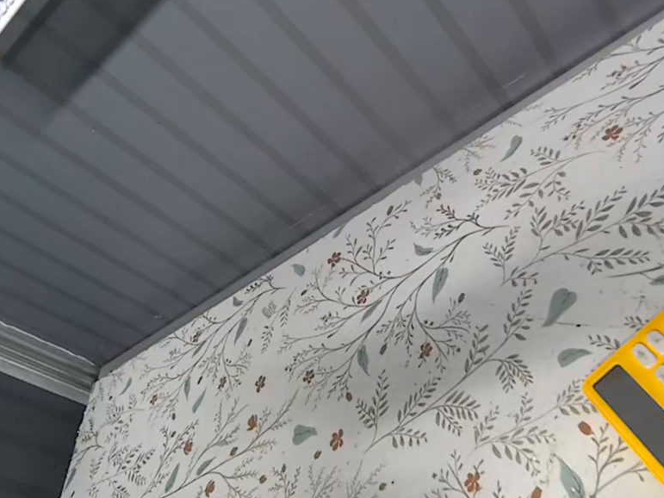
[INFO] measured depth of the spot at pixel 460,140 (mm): 581
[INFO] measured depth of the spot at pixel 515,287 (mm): 445
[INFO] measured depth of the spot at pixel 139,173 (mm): 666
